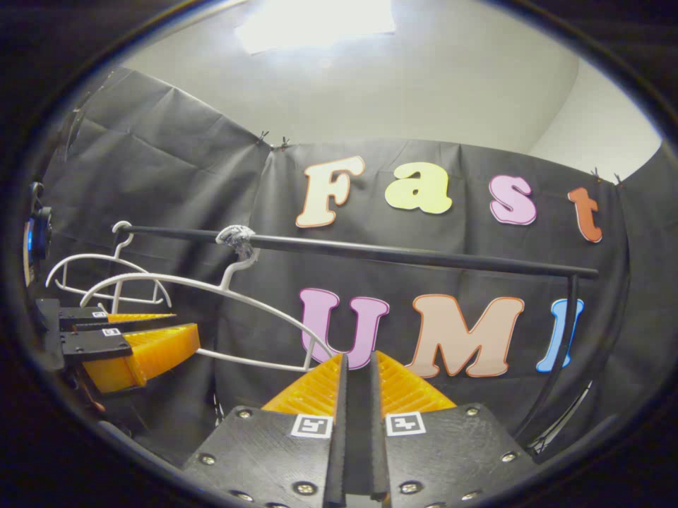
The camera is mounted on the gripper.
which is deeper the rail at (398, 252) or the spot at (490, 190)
spot at (490, 190)

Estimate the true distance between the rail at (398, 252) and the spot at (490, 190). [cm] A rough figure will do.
68

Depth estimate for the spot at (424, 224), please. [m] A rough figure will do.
0.67

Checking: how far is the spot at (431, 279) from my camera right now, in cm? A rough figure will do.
59

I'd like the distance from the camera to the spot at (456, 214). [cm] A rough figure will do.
65

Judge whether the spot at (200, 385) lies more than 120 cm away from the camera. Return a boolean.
False

